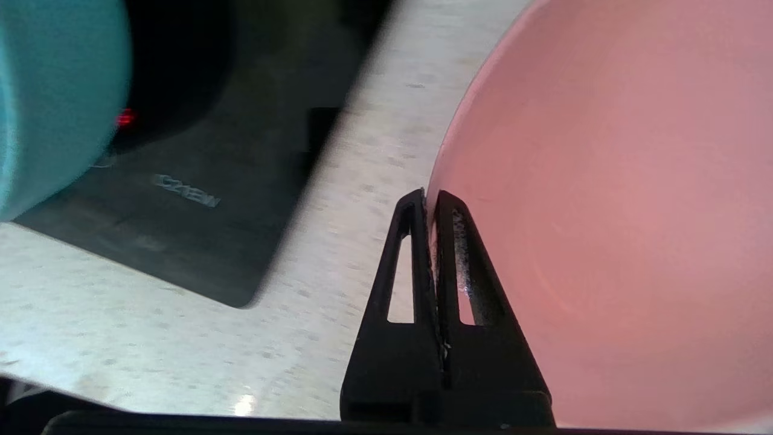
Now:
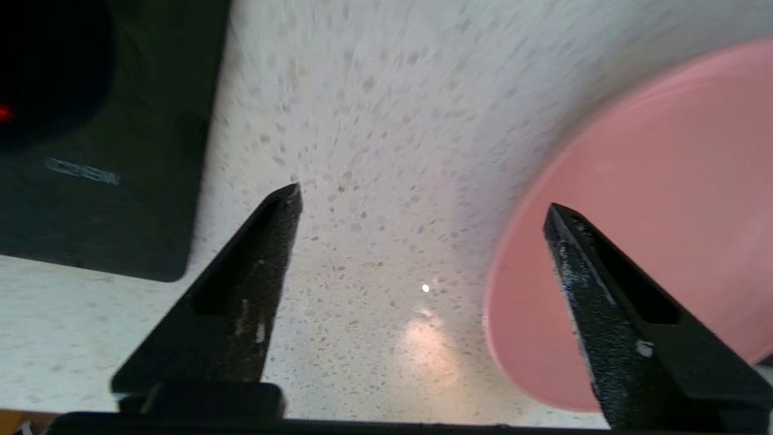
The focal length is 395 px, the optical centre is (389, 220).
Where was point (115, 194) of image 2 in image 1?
[208, 215]
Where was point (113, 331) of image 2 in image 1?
[170, 339]
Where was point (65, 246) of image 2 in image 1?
[148, 254]
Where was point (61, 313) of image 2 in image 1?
[127, 313]
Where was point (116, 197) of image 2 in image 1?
[208, 217]
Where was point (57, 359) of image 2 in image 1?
[112, 354]
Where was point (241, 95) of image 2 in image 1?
[357, 142]
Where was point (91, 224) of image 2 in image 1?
[178, 238]
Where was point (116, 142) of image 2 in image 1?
[223, 166]
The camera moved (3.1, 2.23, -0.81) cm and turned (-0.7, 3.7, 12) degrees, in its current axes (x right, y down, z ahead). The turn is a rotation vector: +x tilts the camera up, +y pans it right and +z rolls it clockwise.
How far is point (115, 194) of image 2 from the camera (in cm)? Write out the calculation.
Match in image 1: (208, 215)
Lens distortion: small
Without the rotation = (208, 215) rotated by (0.7, -3.7, -12) degrees = (179, 252)
Disparity in x = 179 - 115 = 64 px
Pixels from centre = 179 - 389 = -210 px
Depth = (focal length * move right - pixels from centre * move ahead) / disparity = (395 * 3.1 - (-210) * (-0.81)) / 64 = (1224.5 - 170.1) / 64 = 1054.4 / 64 = 16.5 cm
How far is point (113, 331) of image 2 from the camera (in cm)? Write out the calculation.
Match in image 1: (170, 339)
Lens distortion: small
Without the rotation = (170, 339) rotated by (0.7, -3.7, -12) degrees = (167, 385)
Disparity in x = 167 - 113 = 54 px
Pixels from centre = 167 - 389 = -222 px
Depth = (focal length * move right - pixels from centre * move ahead) / disparity = (395 * 3.1 - (-222) * (-0.81)) / 54 = (1224.5 - 179.82) / 54 = 1044.68 / 54 = 19.3 cm
